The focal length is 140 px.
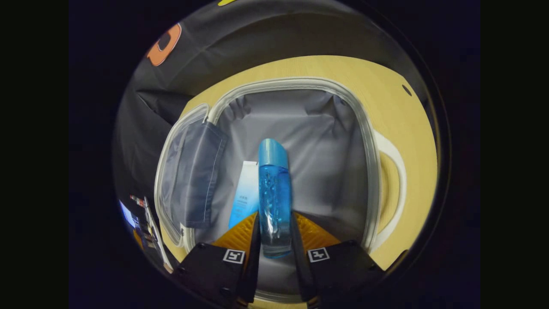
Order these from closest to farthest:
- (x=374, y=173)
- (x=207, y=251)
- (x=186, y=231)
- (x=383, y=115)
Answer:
(x=207, y=251)
(x=374, y=173)
(x=186, y=231)
(x=383, y=115)

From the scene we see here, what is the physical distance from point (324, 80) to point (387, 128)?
13.9cm

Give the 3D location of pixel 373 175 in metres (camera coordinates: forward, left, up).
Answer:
(0.096, -0.086, -0.018)

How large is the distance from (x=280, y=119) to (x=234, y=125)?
8.4 centimetres

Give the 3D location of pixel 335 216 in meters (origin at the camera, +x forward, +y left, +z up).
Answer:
(0.150, -0.078, -0.087)

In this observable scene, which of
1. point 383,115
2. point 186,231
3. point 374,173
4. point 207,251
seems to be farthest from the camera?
point 383,115

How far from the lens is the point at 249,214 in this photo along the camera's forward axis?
15.8 cm

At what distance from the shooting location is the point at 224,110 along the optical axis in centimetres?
20.2

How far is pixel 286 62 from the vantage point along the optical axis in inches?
11.91

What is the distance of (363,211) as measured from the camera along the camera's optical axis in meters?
0.109

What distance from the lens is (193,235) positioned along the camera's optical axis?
123 millimetres

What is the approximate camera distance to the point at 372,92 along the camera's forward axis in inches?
7.27

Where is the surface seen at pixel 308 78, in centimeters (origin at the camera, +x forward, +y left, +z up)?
(14.6, -4.2, 11.6)

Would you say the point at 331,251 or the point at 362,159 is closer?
the point at 331,251

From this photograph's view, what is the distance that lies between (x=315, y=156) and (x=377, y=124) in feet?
0.416

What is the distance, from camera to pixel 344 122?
0.527 feet

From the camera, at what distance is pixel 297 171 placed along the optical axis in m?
0.194

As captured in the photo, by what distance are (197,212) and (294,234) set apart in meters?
0.127

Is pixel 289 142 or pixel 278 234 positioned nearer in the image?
pixel 278 234

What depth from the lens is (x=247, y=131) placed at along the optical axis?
0.233 meters

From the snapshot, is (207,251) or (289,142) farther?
(289,142)

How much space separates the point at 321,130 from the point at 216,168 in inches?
6.85

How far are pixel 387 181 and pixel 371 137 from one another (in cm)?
10.0
